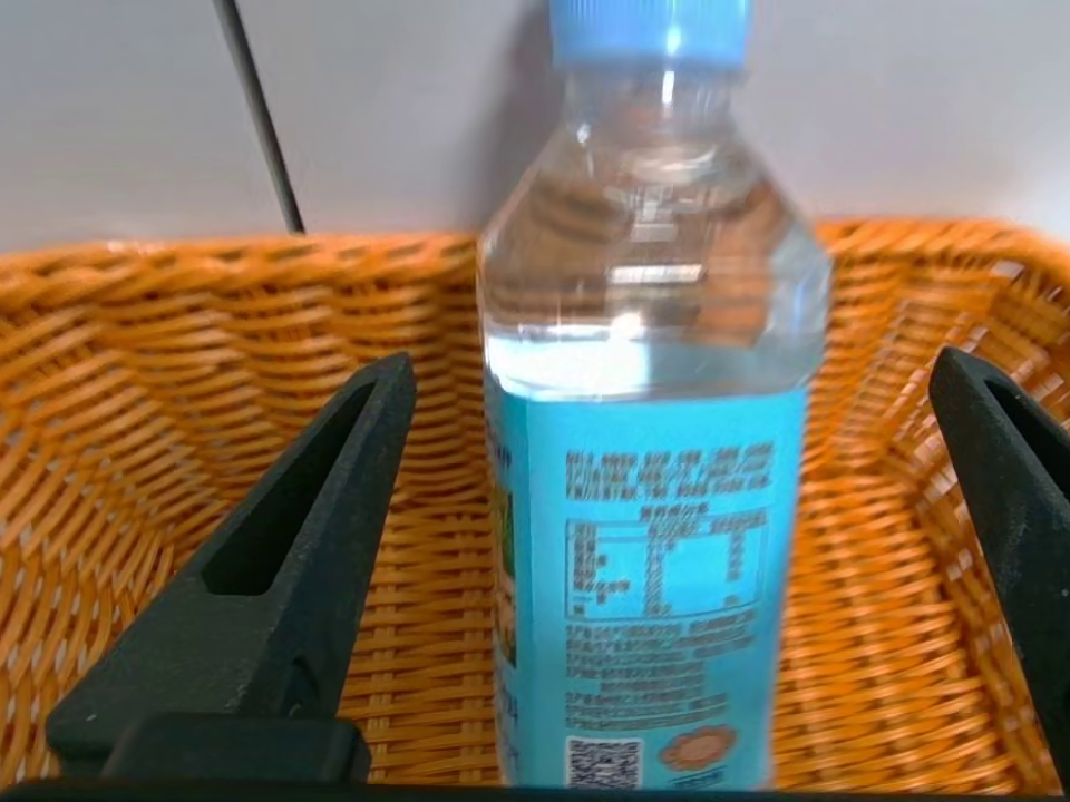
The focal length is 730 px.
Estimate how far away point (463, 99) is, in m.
0.150
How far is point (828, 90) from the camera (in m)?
0.164
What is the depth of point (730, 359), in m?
0.119
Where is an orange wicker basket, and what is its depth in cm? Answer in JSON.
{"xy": [114, 374], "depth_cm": 16.9}
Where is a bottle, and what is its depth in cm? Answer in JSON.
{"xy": [653, 263], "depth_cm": 11.7}
